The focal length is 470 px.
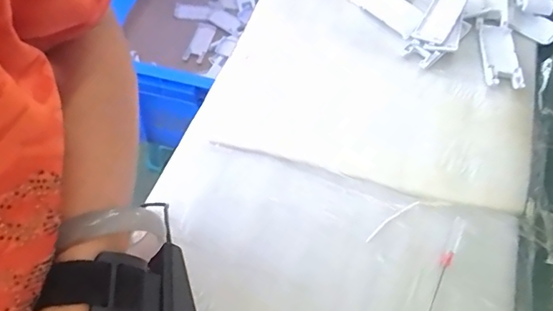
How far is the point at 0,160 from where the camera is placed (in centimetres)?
18.0

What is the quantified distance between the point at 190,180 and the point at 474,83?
1.159 feet

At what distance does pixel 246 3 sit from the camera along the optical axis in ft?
3.257

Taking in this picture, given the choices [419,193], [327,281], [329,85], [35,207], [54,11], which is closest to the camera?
[35,207]

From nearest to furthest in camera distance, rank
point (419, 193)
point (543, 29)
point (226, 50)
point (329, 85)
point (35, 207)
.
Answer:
point (35, 207) < point (419, 193) < point (329, 85) < point (543, 29) < point (226, 50)

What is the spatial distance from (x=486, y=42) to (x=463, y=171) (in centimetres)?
20.5

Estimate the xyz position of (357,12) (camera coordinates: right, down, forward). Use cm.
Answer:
(10.6, -18.7, 61.5)

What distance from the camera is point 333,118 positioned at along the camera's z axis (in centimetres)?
52.0

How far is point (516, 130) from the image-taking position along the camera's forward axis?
53.3cm

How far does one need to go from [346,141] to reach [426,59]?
0.533ft

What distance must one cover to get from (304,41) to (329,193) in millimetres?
208

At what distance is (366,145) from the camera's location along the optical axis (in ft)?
1.661

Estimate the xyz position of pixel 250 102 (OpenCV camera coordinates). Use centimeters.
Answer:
(-3.0, -6.0, 53.4)

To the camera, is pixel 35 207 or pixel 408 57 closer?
pixel 35 207

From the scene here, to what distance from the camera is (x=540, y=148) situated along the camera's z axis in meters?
0.523

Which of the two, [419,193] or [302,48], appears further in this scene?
[302,48]

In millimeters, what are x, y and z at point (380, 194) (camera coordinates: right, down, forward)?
(106, 40, 485)

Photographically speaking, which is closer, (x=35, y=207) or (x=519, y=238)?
(x=35, y=207)

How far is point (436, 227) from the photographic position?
1.519 feet

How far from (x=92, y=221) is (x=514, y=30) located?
580mm

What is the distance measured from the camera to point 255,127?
519mm

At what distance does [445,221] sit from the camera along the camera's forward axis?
46.5 centimetres

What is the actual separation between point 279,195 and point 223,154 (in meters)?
0.076
